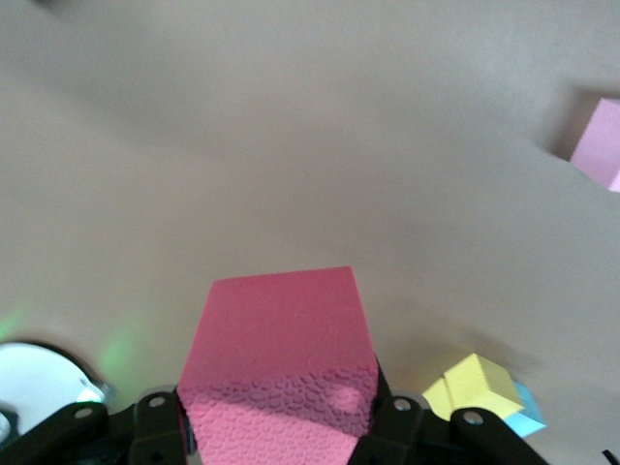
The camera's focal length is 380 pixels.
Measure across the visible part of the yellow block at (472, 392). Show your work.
Actual span ≈ 9.0 cm
Edge pixels: (451, 402), (510, 376)
Apparent span = √((510 - 451)² + (402 - 376)²) = 64 px
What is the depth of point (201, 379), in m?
0.114
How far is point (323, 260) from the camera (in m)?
0.435
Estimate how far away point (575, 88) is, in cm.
32.0
